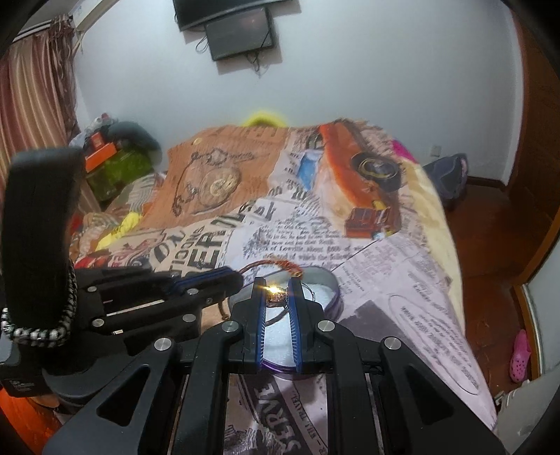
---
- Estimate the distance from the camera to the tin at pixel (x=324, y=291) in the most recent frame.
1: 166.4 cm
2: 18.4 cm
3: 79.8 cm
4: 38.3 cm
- 2
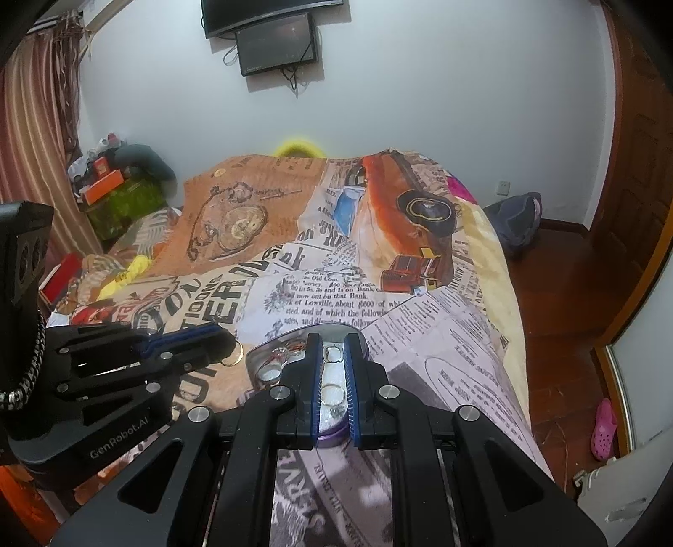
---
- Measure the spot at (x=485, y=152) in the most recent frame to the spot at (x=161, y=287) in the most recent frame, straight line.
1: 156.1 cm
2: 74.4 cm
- 1
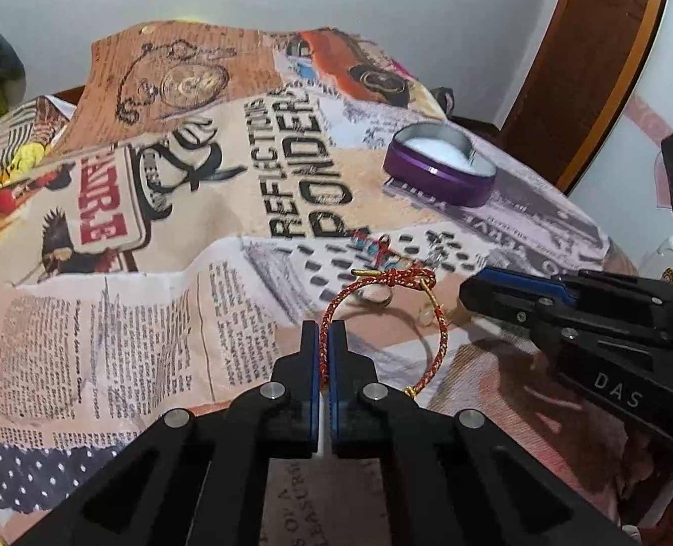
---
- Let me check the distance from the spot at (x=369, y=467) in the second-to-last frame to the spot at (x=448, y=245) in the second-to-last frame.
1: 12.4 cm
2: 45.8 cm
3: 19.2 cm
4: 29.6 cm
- 2
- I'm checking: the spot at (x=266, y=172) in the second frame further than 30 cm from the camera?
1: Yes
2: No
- 1
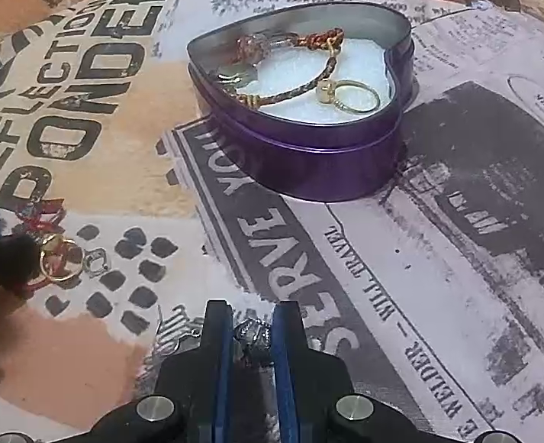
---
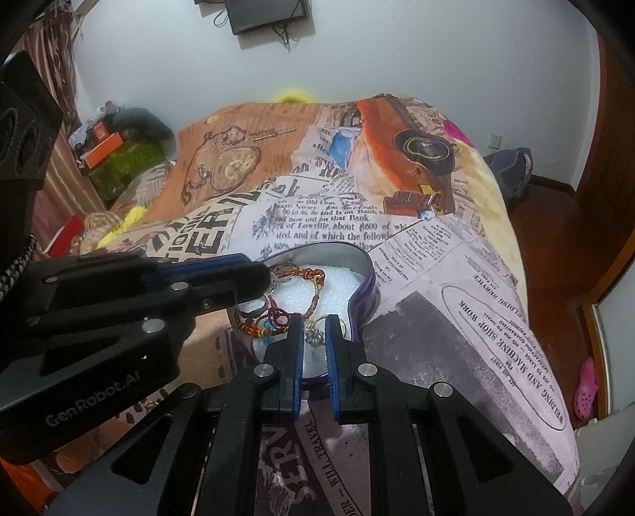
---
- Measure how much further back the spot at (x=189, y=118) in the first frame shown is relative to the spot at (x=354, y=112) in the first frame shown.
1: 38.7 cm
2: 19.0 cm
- 2
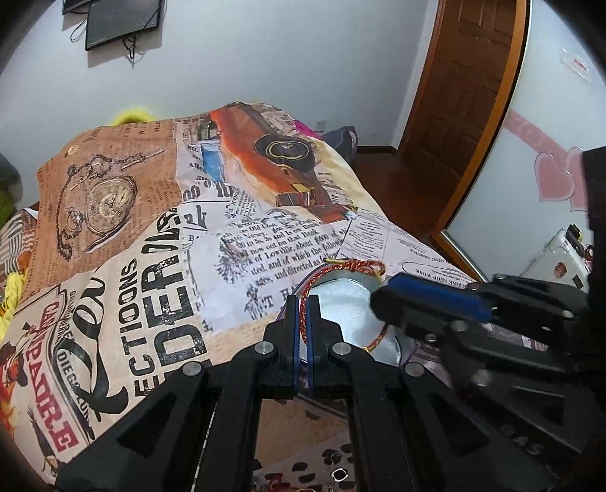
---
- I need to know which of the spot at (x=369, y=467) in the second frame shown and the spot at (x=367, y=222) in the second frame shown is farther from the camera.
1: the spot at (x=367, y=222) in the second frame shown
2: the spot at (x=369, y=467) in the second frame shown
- 1
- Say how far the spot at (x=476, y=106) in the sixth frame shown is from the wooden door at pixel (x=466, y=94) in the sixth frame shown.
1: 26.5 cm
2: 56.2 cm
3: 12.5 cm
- 3
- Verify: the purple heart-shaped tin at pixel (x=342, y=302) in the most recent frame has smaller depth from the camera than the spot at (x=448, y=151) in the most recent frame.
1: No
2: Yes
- 2
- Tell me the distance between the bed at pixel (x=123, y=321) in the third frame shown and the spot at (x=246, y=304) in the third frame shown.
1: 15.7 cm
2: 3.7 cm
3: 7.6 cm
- 3
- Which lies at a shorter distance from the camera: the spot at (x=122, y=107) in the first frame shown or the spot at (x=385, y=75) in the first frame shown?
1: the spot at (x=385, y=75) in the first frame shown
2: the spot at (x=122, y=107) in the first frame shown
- 1
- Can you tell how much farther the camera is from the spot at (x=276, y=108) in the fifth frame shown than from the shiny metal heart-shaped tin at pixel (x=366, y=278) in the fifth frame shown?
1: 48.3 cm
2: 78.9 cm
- 1
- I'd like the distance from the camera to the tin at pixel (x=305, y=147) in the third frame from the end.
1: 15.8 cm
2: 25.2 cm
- 1
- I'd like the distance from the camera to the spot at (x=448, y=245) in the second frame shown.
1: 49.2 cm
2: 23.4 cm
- 1
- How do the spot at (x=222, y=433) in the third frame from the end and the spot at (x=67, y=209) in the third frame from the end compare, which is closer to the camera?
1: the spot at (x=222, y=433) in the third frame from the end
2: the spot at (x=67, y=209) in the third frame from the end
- 1
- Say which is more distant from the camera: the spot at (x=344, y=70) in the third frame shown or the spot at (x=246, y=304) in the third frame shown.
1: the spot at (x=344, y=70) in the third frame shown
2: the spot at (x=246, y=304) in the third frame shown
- 1
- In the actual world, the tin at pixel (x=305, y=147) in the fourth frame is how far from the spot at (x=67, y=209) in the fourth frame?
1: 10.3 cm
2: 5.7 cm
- 1
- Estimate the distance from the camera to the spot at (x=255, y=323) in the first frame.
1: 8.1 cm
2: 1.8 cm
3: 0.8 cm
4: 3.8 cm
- 1
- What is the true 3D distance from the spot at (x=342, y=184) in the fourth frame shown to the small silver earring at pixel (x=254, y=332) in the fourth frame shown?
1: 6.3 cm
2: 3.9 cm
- 1
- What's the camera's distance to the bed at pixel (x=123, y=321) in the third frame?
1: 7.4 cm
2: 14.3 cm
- 2
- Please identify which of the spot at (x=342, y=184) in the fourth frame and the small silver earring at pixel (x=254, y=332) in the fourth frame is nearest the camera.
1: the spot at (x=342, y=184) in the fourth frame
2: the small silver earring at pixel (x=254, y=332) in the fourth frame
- 2
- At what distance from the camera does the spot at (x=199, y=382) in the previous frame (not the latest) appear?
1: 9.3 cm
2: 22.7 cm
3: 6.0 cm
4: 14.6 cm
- 4
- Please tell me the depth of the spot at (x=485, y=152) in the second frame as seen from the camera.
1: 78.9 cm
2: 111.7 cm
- 2
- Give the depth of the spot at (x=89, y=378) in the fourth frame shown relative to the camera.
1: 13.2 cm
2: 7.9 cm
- 1
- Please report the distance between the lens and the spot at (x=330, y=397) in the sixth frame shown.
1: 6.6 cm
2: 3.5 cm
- 1
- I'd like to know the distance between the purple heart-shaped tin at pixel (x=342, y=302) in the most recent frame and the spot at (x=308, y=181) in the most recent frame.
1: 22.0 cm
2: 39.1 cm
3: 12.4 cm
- 2
